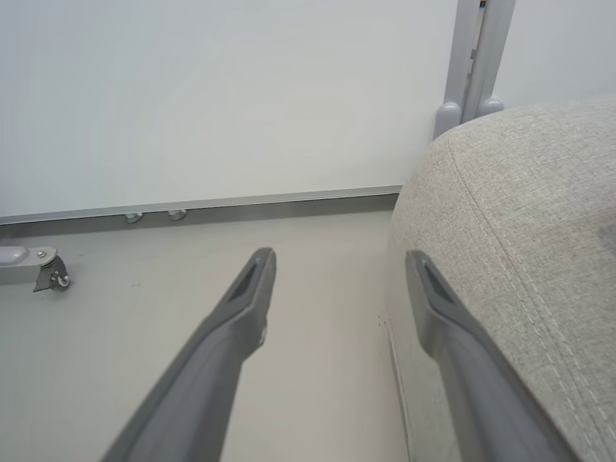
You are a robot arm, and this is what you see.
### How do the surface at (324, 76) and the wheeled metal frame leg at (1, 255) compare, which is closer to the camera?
surface at (324, 76)

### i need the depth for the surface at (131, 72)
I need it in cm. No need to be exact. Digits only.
50

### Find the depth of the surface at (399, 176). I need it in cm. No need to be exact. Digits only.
61

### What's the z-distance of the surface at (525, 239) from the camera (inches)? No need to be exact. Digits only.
7

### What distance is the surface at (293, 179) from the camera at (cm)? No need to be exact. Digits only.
62

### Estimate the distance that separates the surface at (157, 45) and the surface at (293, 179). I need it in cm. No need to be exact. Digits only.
29

